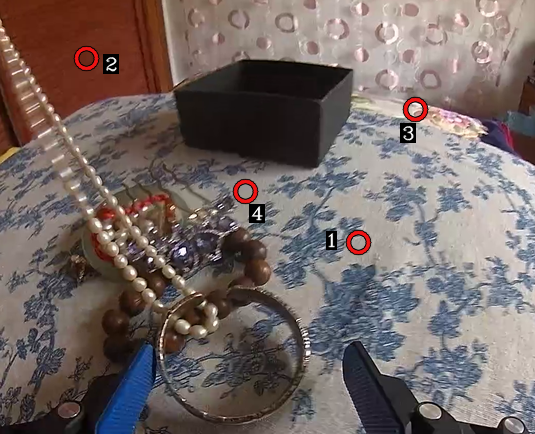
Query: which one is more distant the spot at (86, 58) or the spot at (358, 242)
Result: the spot at (86, 58)
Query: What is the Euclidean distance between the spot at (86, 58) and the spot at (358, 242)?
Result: 46.9 inches
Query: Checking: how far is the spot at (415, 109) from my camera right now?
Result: 46.3 inches
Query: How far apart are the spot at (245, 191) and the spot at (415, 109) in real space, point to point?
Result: 48.5 inches
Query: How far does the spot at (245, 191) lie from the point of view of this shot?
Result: 8.8 inches
